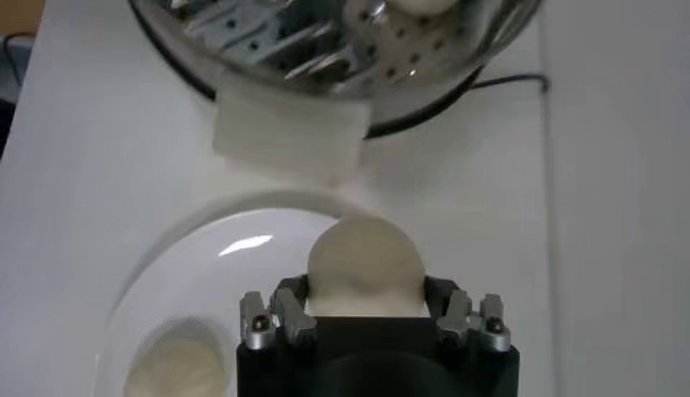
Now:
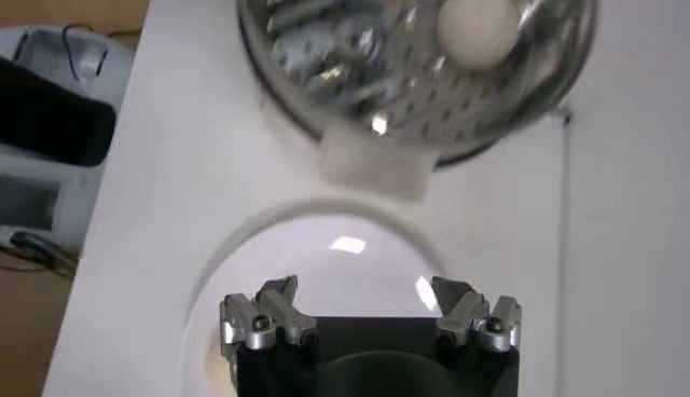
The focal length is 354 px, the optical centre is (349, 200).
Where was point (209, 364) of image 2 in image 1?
[131, 390]
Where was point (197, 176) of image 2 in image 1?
[115, 177]
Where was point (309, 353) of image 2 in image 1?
on the gripper
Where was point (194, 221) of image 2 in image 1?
[112, 228]
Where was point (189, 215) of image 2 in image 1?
[106, 221]
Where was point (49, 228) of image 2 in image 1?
out of view
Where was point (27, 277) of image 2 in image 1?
out of view
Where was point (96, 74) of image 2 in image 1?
hidden
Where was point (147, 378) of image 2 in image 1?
out of view
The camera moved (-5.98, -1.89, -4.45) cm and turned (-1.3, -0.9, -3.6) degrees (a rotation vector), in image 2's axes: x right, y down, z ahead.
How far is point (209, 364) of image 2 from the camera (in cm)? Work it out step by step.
Match in image 1: (131, 390)
Lens distortion: small
With the camera's turn undone = (131, 390) rotated by (1.3, 0.9, 3.6) degrees = (130, 364)
Disparity in x = 130 − 209 = -79 px
Pixels from centre = 130 − 349 = -219 px
Depth = (focal length × move right − pixels from centre × move ahead) ÷ disparity = (354 × (-5.98) − (-219) × (-4.45)) ÷ (-79) = (-2116.92 − 974.55) ÷ (-79) = -3091.47 ÷ (-79) = 39.1 cm
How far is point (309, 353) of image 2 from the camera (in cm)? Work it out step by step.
Match in image 1: it moves with the camera, so can't triangulate
Depth by eye ≈ 14.1 cm
